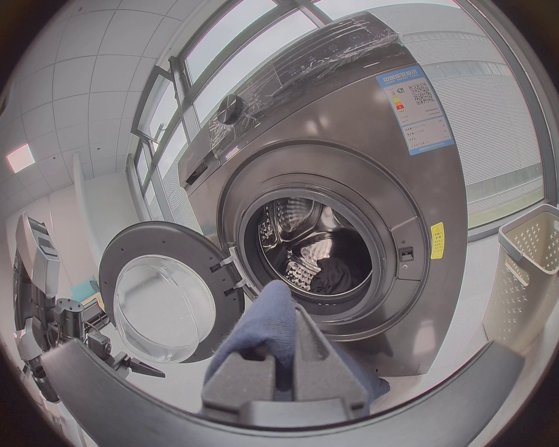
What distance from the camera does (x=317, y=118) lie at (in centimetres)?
17.9

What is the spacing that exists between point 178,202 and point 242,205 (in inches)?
86.17

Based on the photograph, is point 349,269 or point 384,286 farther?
point 349,269

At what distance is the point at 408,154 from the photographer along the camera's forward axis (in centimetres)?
14.0

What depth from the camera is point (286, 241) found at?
0.669 metres

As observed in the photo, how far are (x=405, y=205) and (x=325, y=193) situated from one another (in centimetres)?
11.4

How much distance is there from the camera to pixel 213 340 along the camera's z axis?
0.354 metres

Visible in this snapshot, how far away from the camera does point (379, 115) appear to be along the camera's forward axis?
140 mm

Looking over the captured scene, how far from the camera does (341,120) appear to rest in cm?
16.6

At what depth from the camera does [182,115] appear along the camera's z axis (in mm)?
1207

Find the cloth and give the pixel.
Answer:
(262,326)

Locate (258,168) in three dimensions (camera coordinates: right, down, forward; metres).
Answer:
(-0.041, -0.100, 0.265)

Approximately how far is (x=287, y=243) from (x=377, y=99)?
0.597m

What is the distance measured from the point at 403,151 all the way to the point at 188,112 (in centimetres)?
193.4

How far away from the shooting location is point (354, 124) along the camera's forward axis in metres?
0.160

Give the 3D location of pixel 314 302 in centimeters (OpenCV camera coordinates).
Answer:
(9.2, 21.6, 37.4)

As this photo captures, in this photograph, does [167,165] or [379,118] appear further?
[167,165]

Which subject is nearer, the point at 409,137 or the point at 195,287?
the point at 409,137
